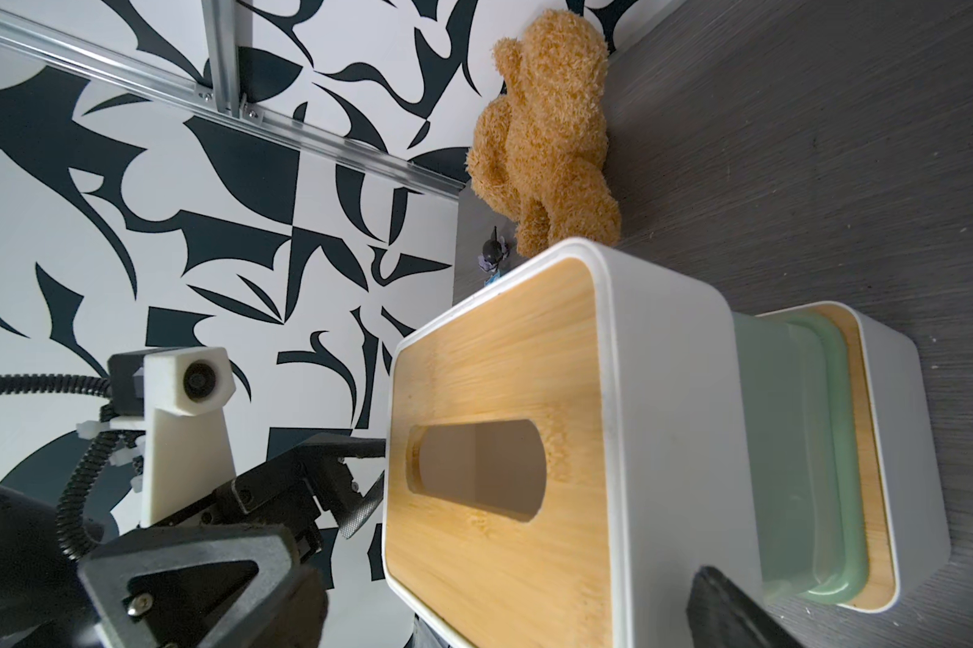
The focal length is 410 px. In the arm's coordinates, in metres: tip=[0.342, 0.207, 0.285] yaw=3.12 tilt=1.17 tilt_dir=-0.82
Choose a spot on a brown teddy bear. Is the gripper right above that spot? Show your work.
Brown teddy bear: pixel (539, 138)
Spot straight below the gripper: (764, 546)
Error right in the picture ≈ -0.216 m
Error up in the picture ≈ 0.346 m
Picture right, in the arm's axes = (cos(yaw), sin(yaw)) = (cos(3.12), sin(3.12)) = (-1.000, 0.022)
Picture up, in the arm's axes = (-sin(yaw), cos(yaw)) = (-0.022, -1.000)
Move = error right * picture right + error up * picture up = -0.216 * (-1.000, 0.022) + 0.346 * (-0.022, -1.000) = (0.208, -0.351) m
Goal = tip + move = (0.342, 0.207) + (0.208, -0.351) = (0.550, -0.144) m
Length of the move = sqrt(0.208^2 + (-0.351)^2) = 0.408 m
Lined up (within 0.02 m)? 0.408 >= 0.02, so no
